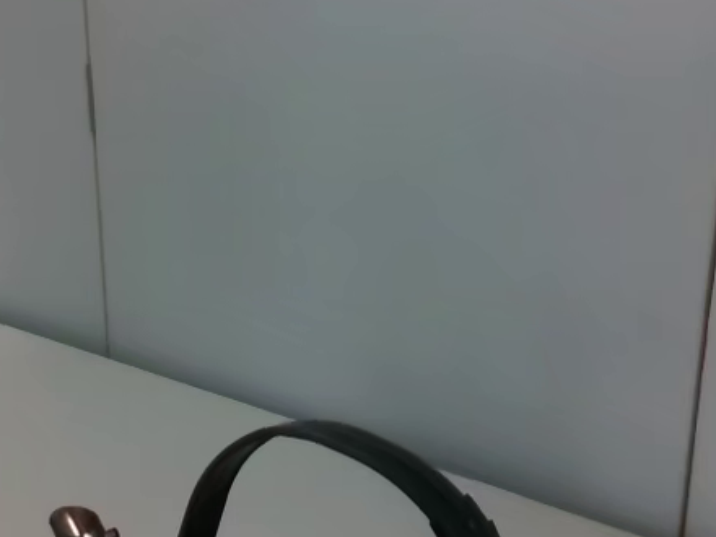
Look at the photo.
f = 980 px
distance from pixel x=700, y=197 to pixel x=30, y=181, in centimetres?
Approximately 46.8 cm.
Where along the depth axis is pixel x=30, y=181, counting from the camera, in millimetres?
That's 707 mm.
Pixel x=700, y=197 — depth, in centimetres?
I'd estimate 45.0 cm.
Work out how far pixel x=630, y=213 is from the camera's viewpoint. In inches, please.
Maybe 18.5 in.
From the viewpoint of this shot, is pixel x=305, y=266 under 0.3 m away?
No.
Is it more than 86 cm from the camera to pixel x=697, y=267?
No.
